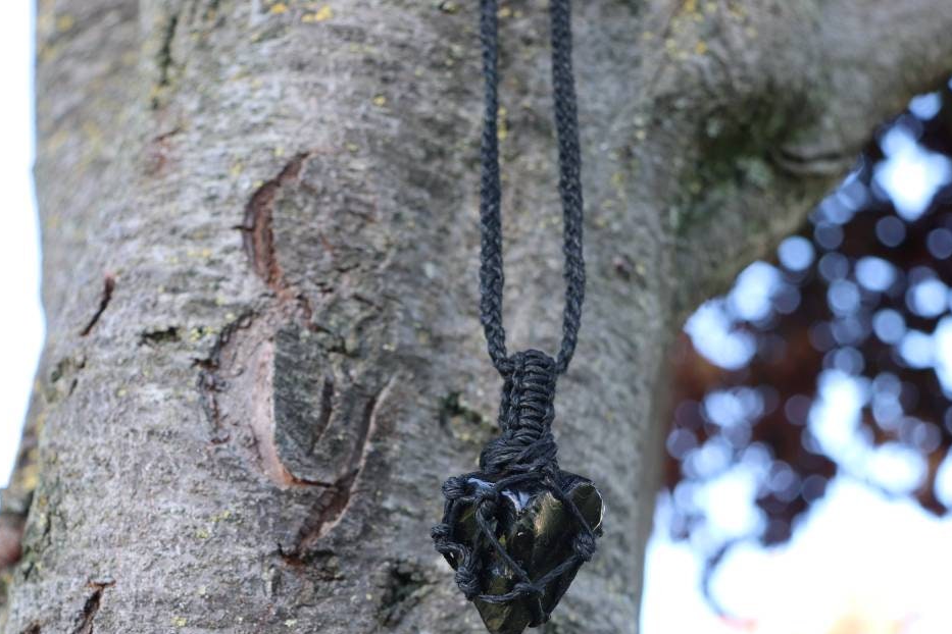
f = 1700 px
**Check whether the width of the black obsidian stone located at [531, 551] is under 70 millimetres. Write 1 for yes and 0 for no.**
1

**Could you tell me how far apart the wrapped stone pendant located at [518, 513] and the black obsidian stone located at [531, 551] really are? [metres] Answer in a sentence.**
The black obsidian stone located at [531, 551] lies at a distance from the wrapped stone pendant located at [518, 513] of about 0.008 metres.

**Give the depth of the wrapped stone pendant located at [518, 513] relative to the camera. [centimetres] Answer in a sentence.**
Relative to the camera, the wrapped stone pendant located at [518, 513] sits at a depth of 32.0 centimetres.

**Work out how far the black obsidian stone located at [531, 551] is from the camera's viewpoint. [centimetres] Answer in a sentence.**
The distance between the lens and the black obsidian stone located at [531, 551] is 32.0 centimetres.

